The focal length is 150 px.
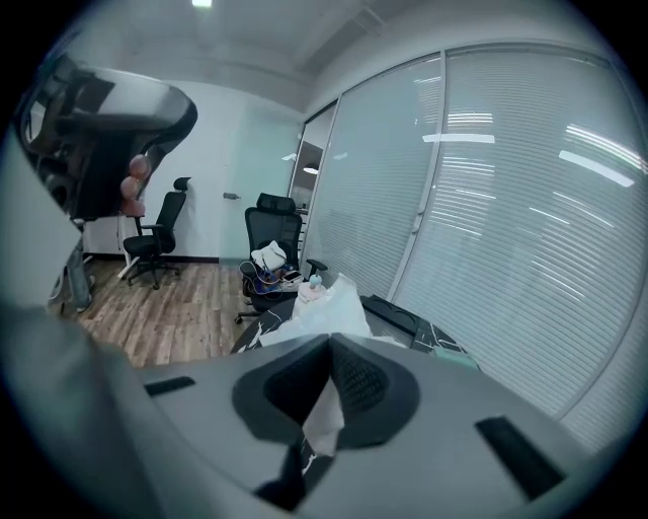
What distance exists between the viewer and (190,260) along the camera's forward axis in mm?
1806

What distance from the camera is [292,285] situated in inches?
42.23

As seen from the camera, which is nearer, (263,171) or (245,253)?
(263,171)

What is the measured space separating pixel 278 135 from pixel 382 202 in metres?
2.01

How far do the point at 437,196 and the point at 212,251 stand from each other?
259.1cm

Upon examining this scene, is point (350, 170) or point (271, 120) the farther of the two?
point (271, 120)

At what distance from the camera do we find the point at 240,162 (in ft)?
5.64

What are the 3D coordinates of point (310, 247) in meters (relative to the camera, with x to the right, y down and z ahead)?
(-0.172, -0.096, 1.522)

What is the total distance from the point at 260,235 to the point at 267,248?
0.19 m

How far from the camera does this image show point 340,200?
116.8 centimetres

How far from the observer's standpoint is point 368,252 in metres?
0.95

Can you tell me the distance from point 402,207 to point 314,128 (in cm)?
205.6

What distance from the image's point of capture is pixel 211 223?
1.81 metres

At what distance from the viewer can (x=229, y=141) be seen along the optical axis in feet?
5.04

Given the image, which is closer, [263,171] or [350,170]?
[350,170]

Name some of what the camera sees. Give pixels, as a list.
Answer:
- white crinkly bag [326, 307]

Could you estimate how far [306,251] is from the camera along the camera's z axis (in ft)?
5.19

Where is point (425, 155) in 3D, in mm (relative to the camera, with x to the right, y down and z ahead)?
(512, -530, 625)
